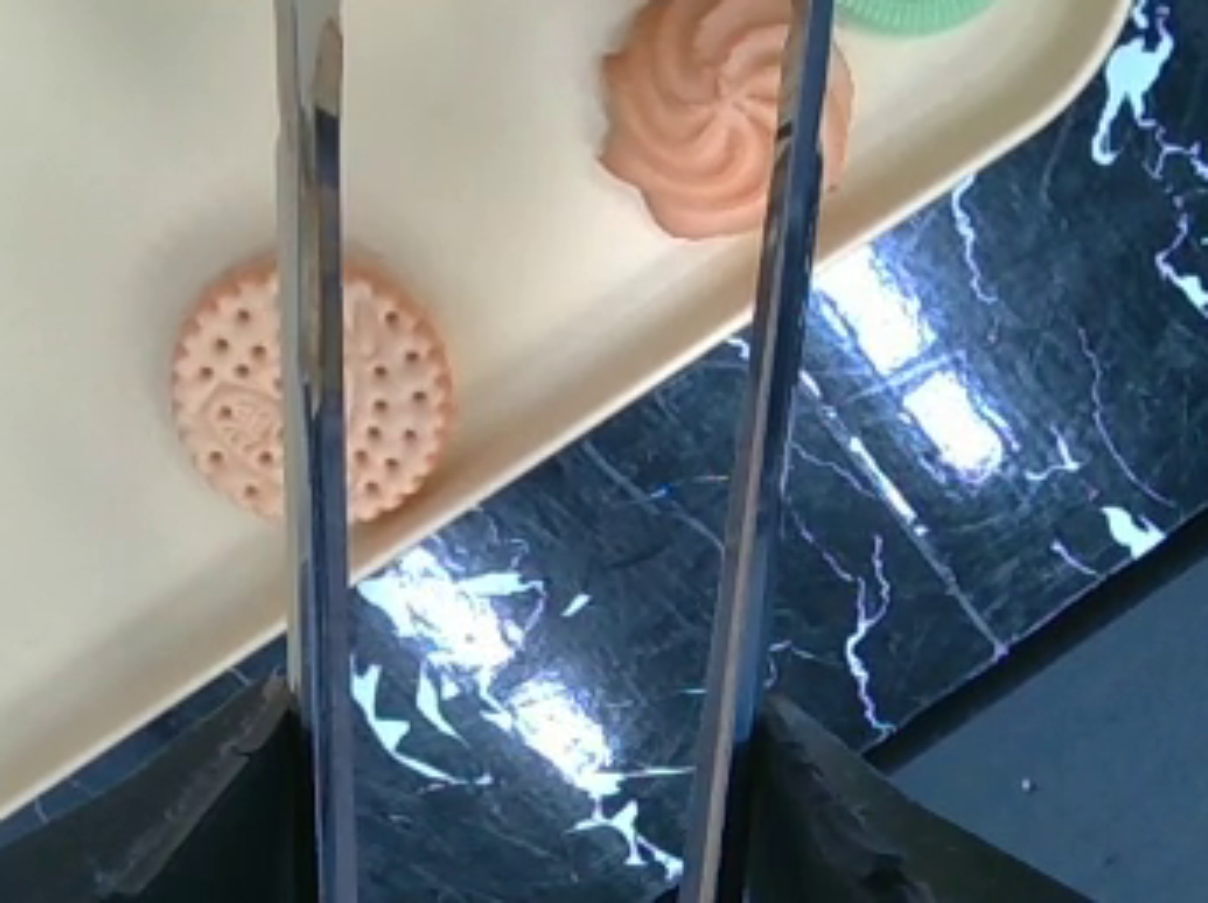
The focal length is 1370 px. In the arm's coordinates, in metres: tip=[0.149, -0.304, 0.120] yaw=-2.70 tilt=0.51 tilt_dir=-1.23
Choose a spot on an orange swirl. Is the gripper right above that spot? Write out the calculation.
Orange swirl: at (716, 99)
Spot straight below the gripper: (501, 472)
Offset right in the image: about 0.033 m
Offset up in the image: about 0.063 m
Image right, in the arm's axes = (cos(yaw), sin(yaw)) = (cos(-2.70), sin(-2.70)) = (-0.904, -0.427)
Image up, in the arm's axes = (-sin(yaw), cos(yaw)) = (0.427, -0.904)
Move = offset right * image right + offset up * image up = 0.033 * (-0.904, -0.427) + 0.063 * (0.427, -0.904) = (-0.003, -0.071) m
Goal = tip + move = (0.149, -0.304) + (-0.003, -0.071) = (0.146, -0.375) m
Distance to move = sqrt((-0.003)^2 + (-0.071)^2) = 0.071 m
Lined up (within 0.02 m)? 0.071 >= 0.02, so no
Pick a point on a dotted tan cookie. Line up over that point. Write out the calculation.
Dotted tan cookie: at (400, 390)
Spot straight below the gripper: (501, 472)
Offset right in the image: about -0.017 m
Offset up in the image: about 0.015 m
Image right, in the arm's axes = (cos(yaw), sin(yaw)) = (cos(-2.70), sin(-2.70)) = (-0.904, -0.427)
Image up, in the arm's axes = (-sin(yaw), cos(yaw)) = (0.427, -0.904)
Move = offset right * image right + offset up * image up = -0.017 * (-0.904, -0.427) + 0.015 * (0.427, -0.904) = (0.022, -0.006) m
Goal = tip + move = (0.149, -0.304) + (0.022, -0.006) = (0.171, -0.310) m
Distance to move = sqrt(0.022^2 + (-0.006)^2) = 0.023 m
Lined up before moving (within 0.02 m)? 0.023 >= 0.02, so no
